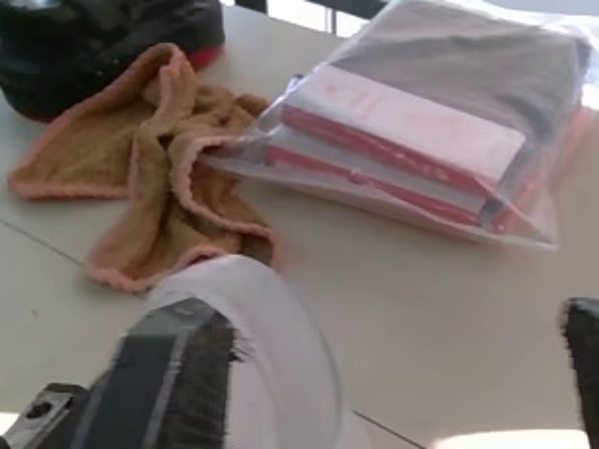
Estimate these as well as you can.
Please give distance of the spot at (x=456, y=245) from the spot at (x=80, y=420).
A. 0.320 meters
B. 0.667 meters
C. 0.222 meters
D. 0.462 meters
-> D
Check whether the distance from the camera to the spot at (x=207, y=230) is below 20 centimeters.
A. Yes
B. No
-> B
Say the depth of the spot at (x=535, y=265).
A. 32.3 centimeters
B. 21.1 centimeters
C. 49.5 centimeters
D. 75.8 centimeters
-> C
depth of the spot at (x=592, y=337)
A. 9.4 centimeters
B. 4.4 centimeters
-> A
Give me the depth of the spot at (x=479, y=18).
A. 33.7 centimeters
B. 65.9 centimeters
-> B
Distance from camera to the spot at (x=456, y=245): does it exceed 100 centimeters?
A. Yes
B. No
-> B
